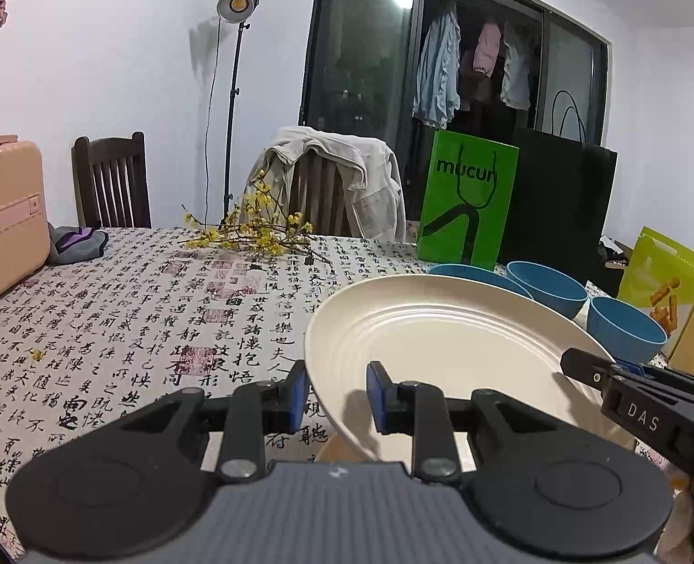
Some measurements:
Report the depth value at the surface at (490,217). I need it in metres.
roughly 0.65 m
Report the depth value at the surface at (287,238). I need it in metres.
roughly 0.63 m
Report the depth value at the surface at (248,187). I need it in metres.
roughly 1.25 m
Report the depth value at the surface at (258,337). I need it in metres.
roughly 0.39 m
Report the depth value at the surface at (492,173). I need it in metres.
roughly 0.62 m
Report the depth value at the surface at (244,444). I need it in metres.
roughly 0.07 m
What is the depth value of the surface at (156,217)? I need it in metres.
roughly 1.34 m
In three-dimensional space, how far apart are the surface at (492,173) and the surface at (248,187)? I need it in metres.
roughly 0.94 m
